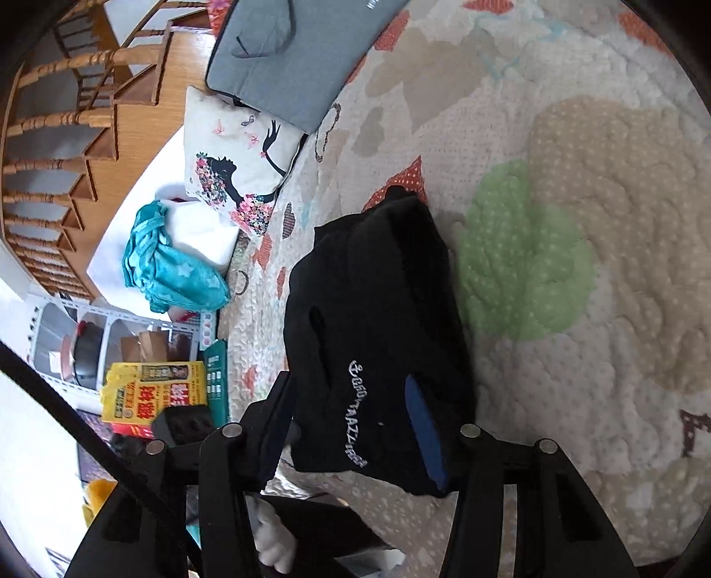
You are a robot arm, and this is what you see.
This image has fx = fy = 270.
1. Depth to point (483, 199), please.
Around 5.0 inches.
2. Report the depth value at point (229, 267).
That's 34.8 inches.
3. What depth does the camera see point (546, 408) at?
About 3.2 inches from the camera.
